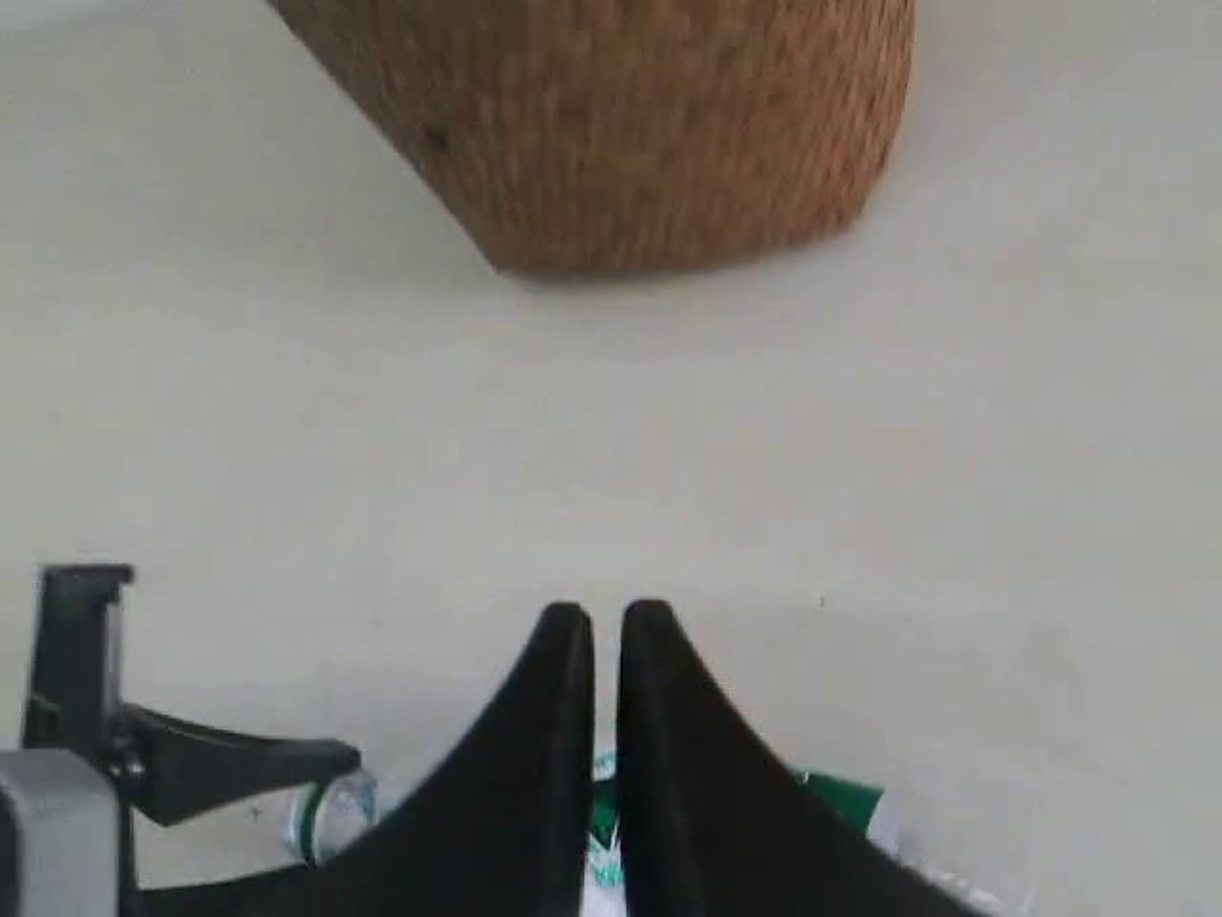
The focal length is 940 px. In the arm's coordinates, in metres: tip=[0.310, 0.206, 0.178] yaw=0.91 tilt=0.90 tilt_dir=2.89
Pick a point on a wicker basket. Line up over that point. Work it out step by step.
Wicker basket: at (596, 134)
Where the gripper would land: (891, 790)
Offset right in the picture ≈ -0.048 m
Offset up in the picture ≈ 0.183 m
Picture right, in the arm's axes = (cos(yaw), sin(yaw)) = (cos(0.91), sin(0.91)) = (0.614, 0.790)
Picture up, in the arm's axes = (-sin(yaw), cos(yaw)) = (-0.790, 0.614)
Move = offset right · picture right + offset up · picture up = -0.048 · (0.614, 0.790) + 0.183 · (-0.790, 0.614) = (-0.174, 0.074) m
New position = tip + move = (0.310, 0.206) + (-0.174, 0.074) = (0.136, 0.280) m
Distance to move = √((-0.174)² + 0.074²) = 0.189 m
Lined up before moving (within 0.02 m)? 0.189 ≥ 0.02, so no
